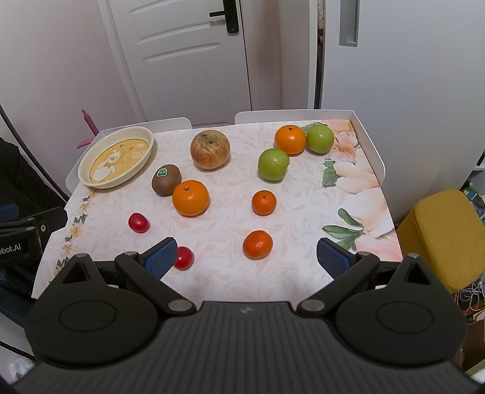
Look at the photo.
distance between the big orange at [190, 198] and the apple at [210, 149] (centimeters)	9.6
the apple span across (centimeters)	7.1
the kiwi distance to camera (centimeters)	36.7
more distant: the big orange or the plate	plate
